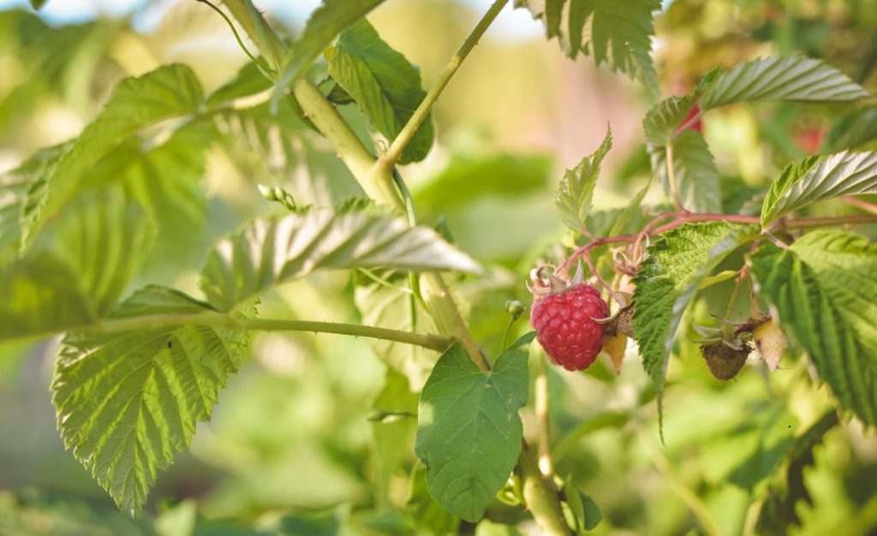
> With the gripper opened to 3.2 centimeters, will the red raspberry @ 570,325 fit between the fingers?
yes
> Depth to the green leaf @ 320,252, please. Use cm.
approx. 25.8 centimeters
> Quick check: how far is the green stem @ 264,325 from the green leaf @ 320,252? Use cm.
approx. 3.5 centimeters
